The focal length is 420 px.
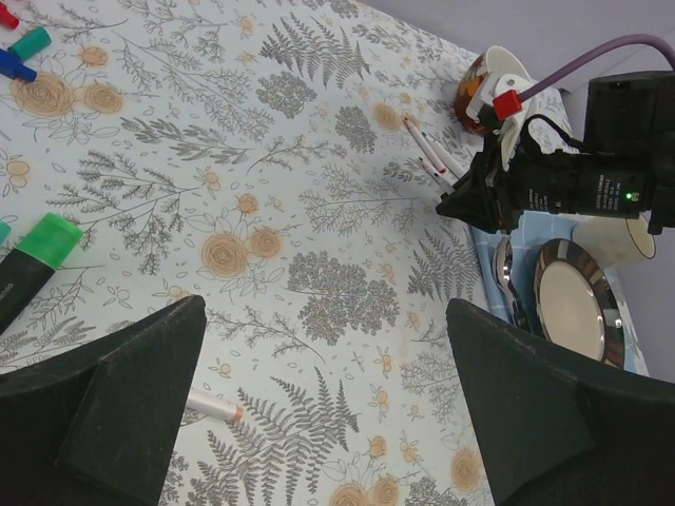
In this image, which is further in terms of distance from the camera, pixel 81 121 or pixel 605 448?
pixel 81 121

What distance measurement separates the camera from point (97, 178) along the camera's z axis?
12.30 inches

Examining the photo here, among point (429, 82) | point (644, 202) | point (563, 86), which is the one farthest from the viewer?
point (563, 86)

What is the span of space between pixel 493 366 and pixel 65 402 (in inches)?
3.83

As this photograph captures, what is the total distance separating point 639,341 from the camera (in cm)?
73.7

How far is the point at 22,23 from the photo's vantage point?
0.316m

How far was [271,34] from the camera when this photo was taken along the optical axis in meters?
0.452

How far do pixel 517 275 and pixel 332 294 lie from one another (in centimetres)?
29.6

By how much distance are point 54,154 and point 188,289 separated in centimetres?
13.8

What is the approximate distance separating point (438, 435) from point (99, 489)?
1.285 ft

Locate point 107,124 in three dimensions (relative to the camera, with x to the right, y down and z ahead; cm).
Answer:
(-17.8, -10.6, 32.8)

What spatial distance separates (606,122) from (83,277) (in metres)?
0.421

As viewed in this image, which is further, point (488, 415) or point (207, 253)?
point (207, 253)

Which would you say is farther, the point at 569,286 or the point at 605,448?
the point at 569,286

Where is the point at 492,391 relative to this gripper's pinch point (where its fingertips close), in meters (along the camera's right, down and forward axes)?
(0.045, 0.018, -0.040)

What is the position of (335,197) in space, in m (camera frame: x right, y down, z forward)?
(0.007, -0.062, 0.434)

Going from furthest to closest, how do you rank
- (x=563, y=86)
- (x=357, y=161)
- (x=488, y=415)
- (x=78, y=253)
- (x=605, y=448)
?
(x=563, y=86)
(x=357, y=161)
(x=78, y=253)
(x=488, y=415)
(x=605, y=448)

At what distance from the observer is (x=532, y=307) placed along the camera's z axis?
545 millimetres

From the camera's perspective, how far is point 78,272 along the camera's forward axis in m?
0.288

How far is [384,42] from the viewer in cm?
55.9

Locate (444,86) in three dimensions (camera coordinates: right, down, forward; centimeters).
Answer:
(17.0, -25.1, 60.7)

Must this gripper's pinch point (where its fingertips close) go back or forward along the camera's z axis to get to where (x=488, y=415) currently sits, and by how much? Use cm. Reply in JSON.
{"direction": "back", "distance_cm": 3.7}

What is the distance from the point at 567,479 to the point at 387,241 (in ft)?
1.261

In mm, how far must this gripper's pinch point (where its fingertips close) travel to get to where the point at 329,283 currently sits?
250

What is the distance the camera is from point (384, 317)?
423 mm

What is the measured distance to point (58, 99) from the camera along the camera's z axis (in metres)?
0.314

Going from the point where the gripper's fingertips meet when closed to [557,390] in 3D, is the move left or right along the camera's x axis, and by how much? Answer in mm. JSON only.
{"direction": "right", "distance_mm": 45}
